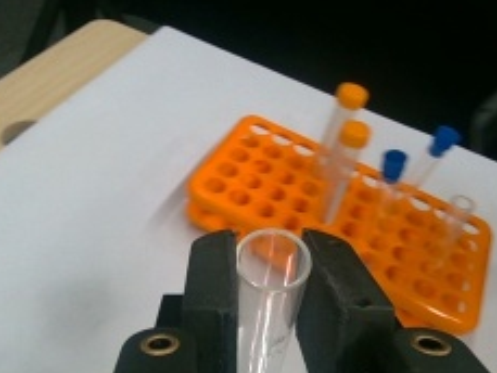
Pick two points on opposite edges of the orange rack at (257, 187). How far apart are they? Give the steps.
Actual size: about 24.1 cm
Opposite edges: (207, 160), (483, 290)
Size in pixels = sqrt((483 - 207)^2 + (290 - 160)^2) = 305 px
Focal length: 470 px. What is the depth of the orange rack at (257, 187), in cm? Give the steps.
Distance = focal length * actual size / size in pixels = 470 * 24.1 / 305 = 37.1 cm
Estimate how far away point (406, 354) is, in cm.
6.9
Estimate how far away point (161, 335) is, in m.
0.074
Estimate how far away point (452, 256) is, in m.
0.379
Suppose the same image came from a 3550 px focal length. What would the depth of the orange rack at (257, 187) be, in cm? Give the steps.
Distance = focal length * actual size / size in pixels = 3550 * 24.1 / 305 = 280.5 cm
